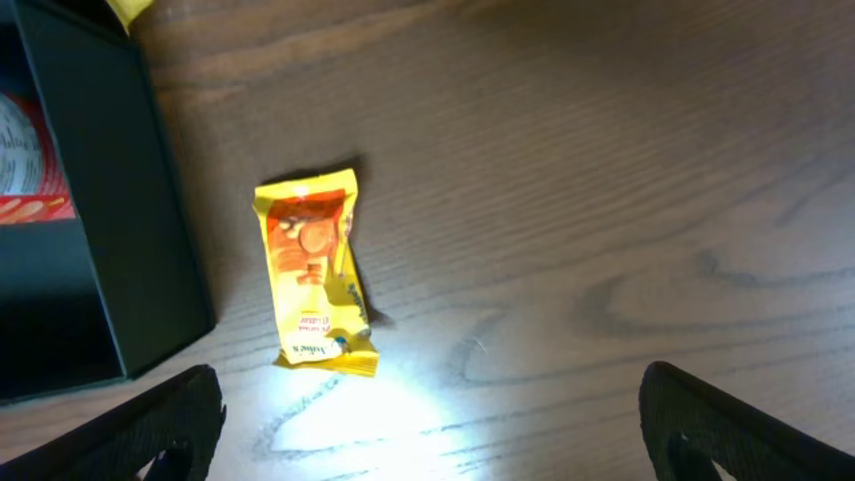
To center the gripper on the yellow snack packet at pixel <303, 207>, go left or right?
[A] right
[B] left
[B] left
What advance is still needed to bring the fingertips level with the yellow snack packet at pixel <303, 207>?
[A] 23.2 cm
[B] 11.4 cm
[C] 33.0 cm
[D] 16.3 cm
[D] 16.3 cm
